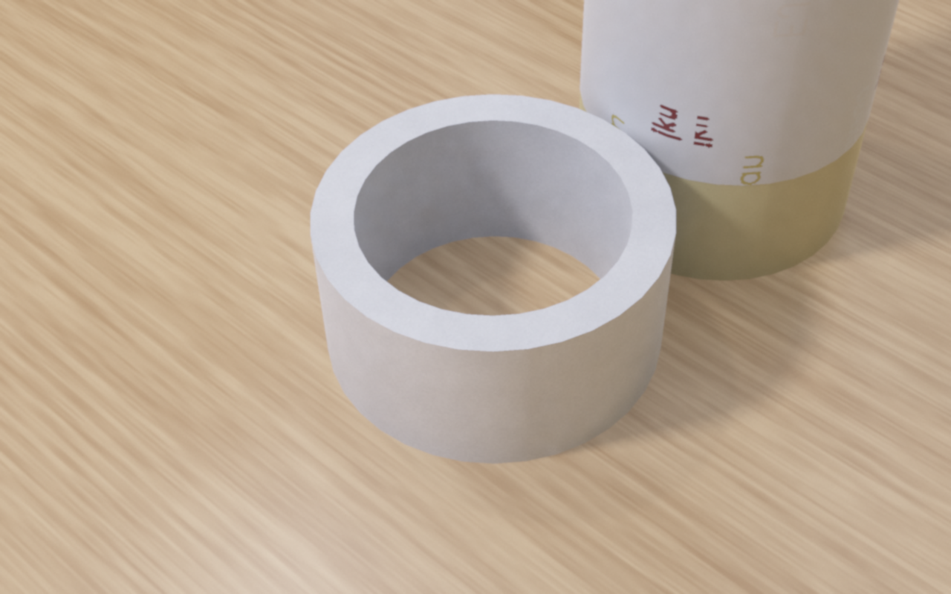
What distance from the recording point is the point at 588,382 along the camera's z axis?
0.354 meters

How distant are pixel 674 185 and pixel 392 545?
131mm

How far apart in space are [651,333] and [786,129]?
0.067m

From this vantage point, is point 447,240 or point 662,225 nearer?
point 662,225

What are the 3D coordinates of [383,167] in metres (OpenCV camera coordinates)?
(-0.026, -0.037, 0.385)

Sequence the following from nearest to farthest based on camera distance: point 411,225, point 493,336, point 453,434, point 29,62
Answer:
point 493,336
point 453,434
point 411,225
point 29,62

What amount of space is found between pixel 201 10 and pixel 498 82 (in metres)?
0.121

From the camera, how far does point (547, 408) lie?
0.355 metres

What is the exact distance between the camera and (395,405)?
1.193 ft

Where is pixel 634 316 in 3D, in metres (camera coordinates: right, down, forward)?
(0.041, 0.005, 0.349)

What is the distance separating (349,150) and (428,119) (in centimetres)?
2.6

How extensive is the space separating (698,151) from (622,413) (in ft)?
0.251

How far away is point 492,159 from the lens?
0.404 meters

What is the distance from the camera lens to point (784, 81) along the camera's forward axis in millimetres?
357

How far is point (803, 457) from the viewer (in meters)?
0.370

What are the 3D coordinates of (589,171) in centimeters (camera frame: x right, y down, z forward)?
(3.3, -3.6, 39.1)

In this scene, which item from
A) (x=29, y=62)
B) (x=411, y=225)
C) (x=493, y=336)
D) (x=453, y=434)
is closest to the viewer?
(x=493, y=336)

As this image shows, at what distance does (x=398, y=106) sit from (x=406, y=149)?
0.087 meters

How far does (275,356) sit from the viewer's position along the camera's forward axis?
397mm

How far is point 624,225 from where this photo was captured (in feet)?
1.253

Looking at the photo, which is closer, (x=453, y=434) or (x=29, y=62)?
(x=453, y=434)

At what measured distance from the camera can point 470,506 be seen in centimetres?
36.1
